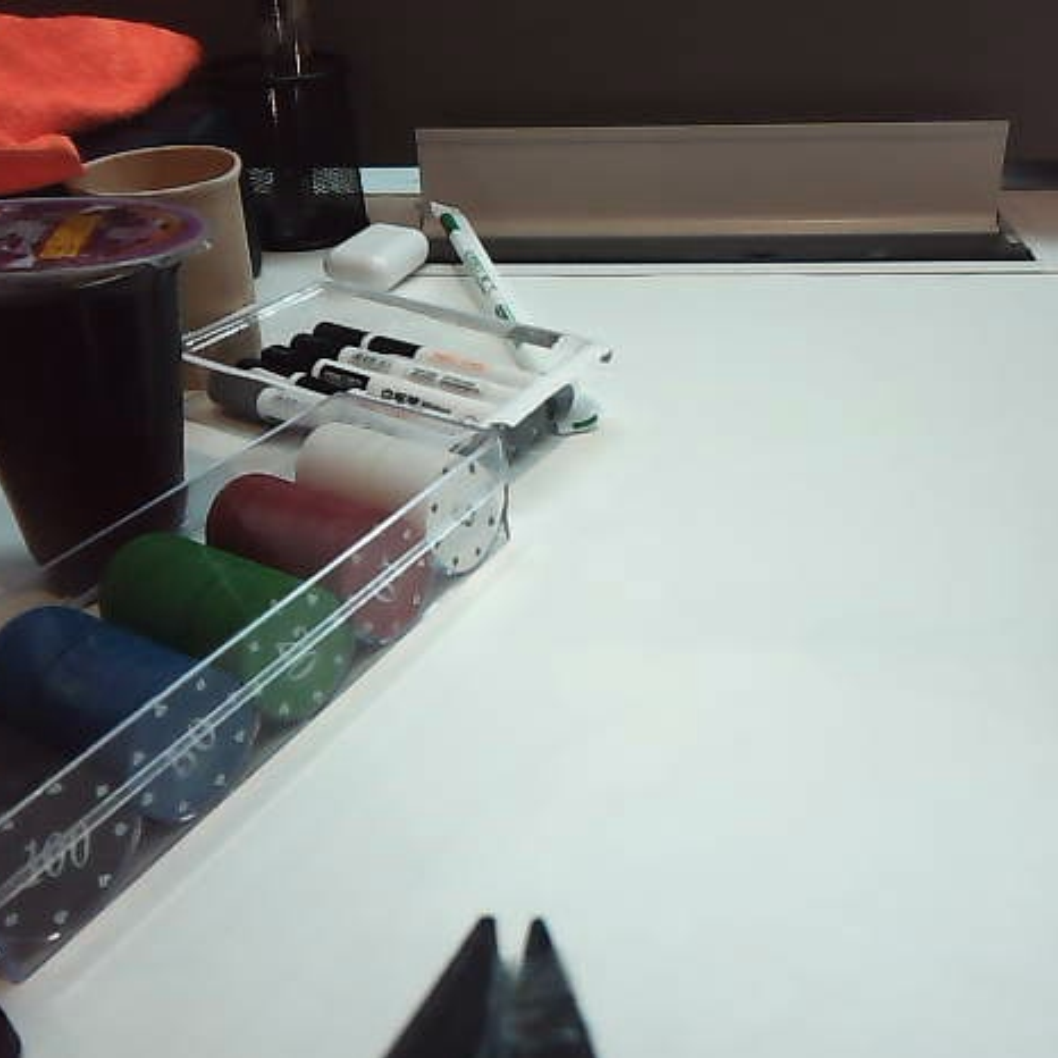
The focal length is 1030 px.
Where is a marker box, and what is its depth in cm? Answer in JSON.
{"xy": [396, 375], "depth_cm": 44.2}
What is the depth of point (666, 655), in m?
0.318
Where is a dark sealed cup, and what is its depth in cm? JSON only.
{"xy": [55, 366], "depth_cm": 29.7}
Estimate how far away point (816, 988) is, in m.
0.227
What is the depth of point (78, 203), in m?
0.334
